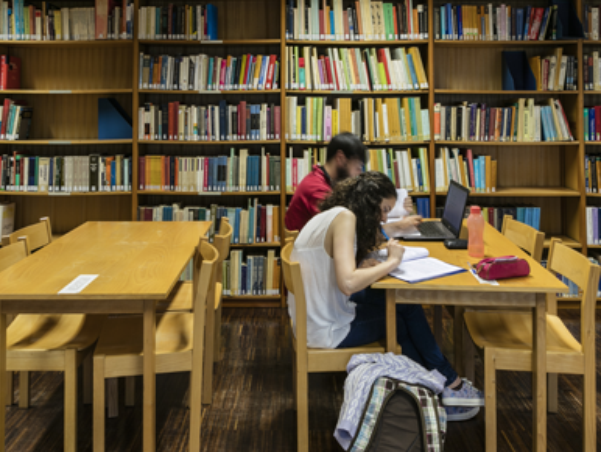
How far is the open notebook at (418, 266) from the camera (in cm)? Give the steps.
Opposite edges: (371, 254), (465, 270)
True span: about 34.3 cm
Span in the image = sqrt((465 - 371)^2 + (270 - 254)^2) = 95 px
Focal length: about 610 px
Depth = focal length * true span / span in the image = 610 * 34.3 / 95 = 220.2 cm
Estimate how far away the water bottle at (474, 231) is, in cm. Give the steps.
Opposite edges: (475, 205), (475, 257)
True span: about 21.5 cm
Span in the image = 257 - 205 = 52 px
Depth = focal length * true span / span in the image = 610 * 21.5 / 52 = 252.2 cm
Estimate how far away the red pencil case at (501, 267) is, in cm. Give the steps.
Opposite edges: (475, 270), (529, 265)
True span: about 18.6 cm
Span in the image = sqrt((529 - 475)^2 + (270 - 265)^2) = 54 px
Depth = focal length * true span / span in the image = 610 * 18.6 / 54 = 210.1 cm
